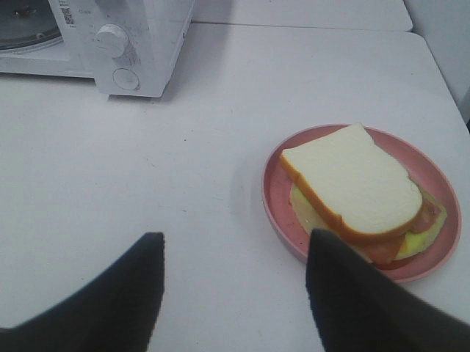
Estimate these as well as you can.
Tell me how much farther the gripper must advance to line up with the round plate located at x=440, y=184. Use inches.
10.5 inches

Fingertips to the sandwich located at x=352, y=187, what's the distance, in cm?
27.1 centimetres

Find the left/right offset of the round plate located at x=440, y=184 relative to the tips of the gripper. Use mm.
Right 233 millimetres

